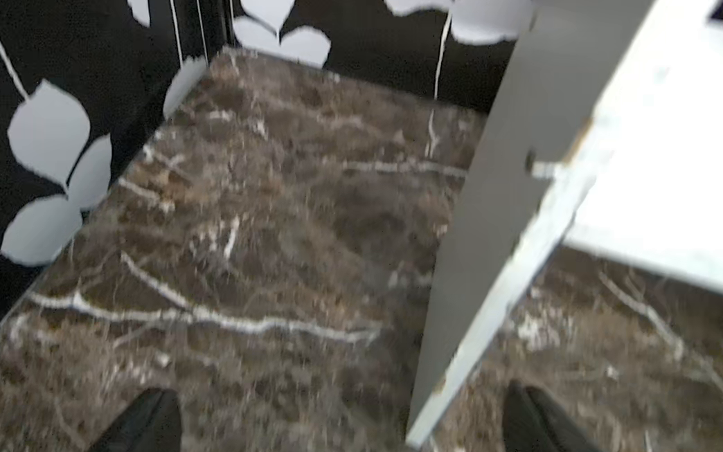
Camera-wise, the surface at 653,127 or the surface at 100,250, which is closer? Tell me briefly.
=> It's the surface at 653,127.
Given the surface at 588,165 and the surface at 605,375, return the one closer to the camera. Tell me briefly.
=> Pretty sure it's the surface at 588,165.
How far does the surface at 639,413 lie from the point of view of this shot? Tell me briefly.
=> I'd estimate 385 mm.
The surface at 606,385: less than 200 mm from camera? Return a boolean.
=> false
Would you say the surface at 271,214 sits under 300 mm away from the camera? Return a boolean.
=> false
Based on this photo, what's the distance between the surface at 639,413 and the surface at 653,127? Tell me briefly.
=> Somewhere around 278 mm.
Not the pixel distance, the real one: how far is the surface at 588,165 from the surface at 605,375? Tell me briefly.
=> Just about 320 mm.
